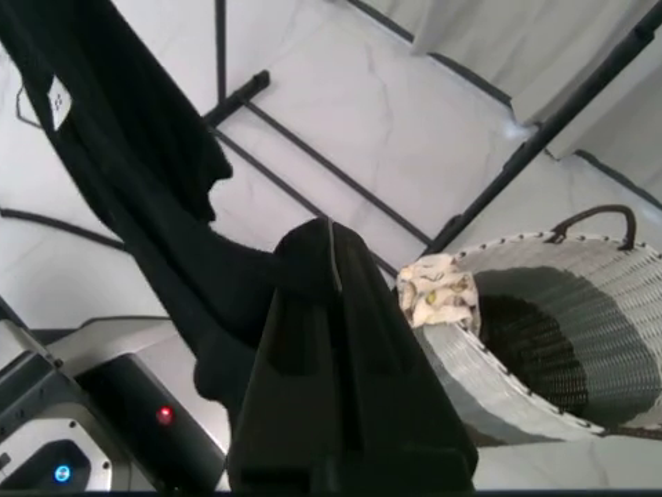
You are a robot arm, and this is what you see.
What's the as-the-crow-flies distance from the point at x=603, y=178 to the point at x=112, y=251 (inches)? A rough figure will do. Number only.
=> 59
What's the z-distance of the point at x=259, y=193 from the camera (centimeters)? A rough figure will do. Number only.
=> 123
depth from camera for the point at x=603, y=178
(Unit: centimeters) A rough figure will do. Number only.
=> 151
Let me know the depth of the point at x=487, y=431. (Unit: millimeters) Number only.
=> 883
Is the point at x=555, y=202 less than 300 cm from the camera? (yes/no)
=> Yes.
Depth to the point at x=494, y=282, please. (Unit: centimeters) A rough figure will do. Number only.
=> 97
